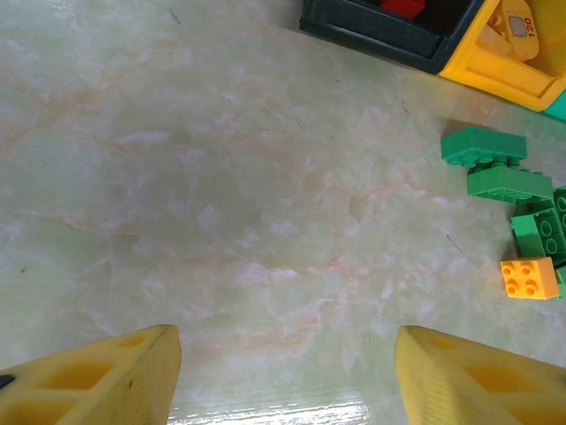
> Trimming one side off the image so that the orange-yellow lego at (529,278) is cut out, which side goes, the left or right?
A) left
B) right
B
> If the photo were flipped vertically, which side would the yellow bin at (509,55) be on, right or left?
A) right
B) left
A
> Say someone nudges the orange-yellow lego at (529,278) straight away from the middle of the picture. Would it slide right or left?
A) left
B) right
B
